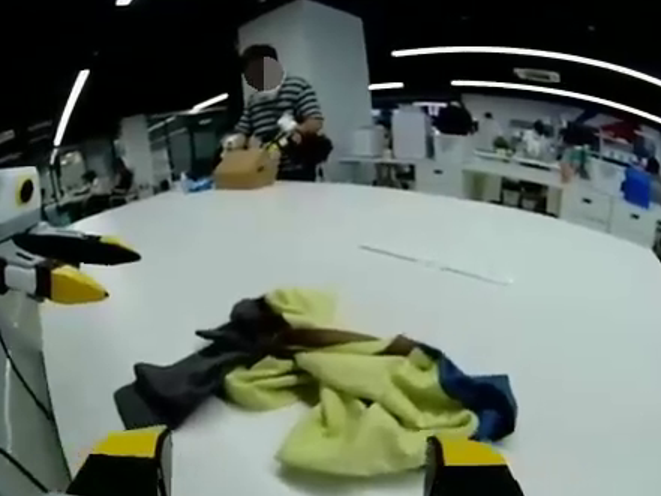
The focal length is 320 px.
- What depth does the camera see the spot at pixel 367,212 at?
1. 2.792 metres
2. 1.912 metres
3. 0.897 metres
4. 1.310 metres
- 3.
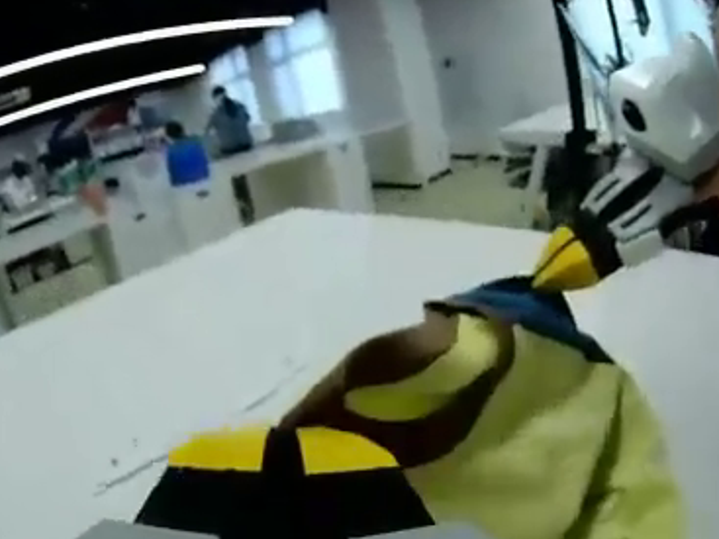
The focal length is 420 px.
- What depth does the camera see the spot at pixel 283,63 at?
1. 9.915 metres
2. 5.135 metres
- 2.
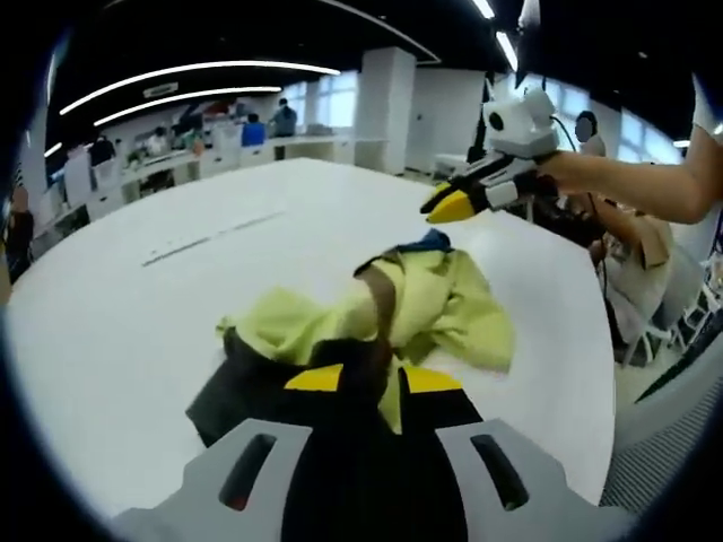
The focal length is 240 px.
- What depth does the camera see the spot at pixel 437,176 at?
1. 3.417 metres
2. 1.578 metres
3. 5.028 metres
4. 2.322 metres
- 4.
